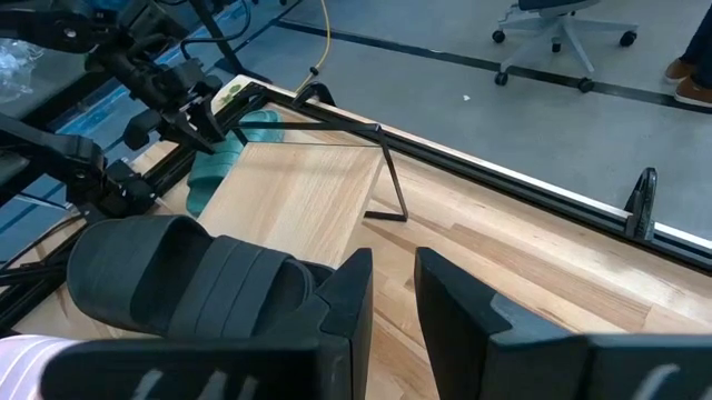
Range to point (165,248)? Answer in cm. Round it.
Roughly 29 centimetres.
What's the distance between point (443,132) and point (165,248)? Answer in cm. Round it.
Roughly 170 centimetres.
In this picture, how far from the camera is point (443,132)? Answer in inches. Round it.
Roughly 73 inches.
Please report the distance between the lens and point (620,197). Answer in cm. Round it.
Roughly 138 centimetres.
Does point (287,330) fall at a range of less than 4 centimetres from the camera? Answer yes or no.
No.
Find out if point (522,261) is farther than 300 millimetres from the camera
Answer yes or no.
Yes.
